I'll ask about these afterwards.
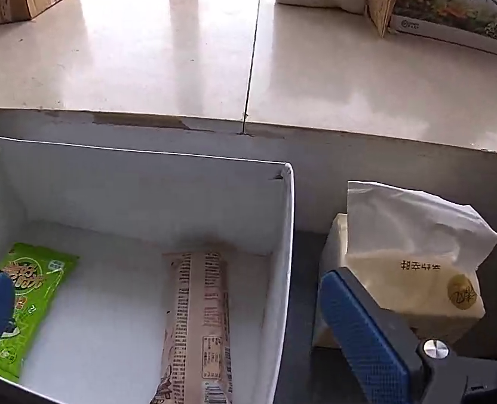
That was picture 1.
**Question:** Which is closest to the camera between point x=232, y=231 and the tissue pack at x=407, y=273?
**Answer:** the tissue pack at x=407, y=273

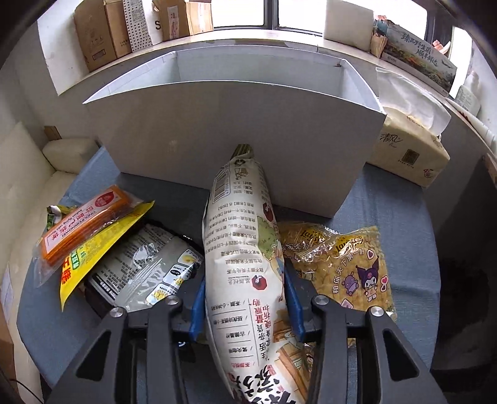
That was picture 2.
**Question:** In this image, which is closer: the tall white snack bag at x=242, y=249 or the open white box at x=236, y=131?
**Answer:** the tall white snack bag

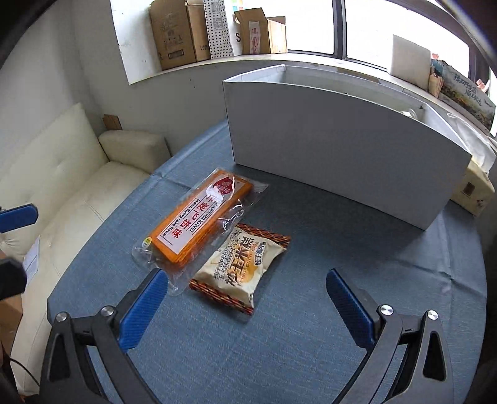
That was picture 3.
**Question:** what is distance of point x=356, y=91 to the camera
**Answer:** roughly 24.7 cm

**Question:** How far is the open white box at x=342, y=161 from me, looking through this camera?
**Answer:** roughly 17.8 cm

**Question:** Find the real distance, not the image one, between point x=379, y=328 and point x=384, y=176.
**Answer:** roughly 16.5 cm

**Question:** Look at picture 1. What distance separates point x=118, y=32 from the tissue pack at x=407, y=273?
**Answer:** roughly 47.7 cm

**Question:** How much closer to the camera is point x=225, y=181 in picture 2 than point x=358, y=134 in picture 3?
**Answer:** 2.3 cm

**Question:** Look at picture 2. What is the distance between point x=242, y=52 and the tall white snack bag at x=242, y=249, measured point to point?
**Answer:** roughly 29.8 cm

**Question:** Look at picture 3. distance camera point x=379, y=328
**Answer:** roughly 5.2 cm

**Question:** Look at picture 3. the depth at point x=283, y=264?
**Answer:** roughly 16.5 cm

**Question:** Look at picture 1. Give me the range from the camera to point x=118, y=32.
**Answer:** roughly 46.8 cm

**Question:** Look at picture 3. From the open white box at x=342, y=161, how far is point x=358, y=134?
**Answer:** roughly 3.8 cm

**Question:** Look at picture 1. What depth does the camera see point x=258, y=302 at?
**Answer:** roughly 32.9 cm

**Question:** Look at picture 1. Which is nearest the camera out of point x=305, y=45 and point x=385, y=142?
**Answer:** point x=385, y=142

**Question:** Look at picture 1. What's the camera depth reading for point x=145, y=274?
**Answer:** roughly 34.1 cm

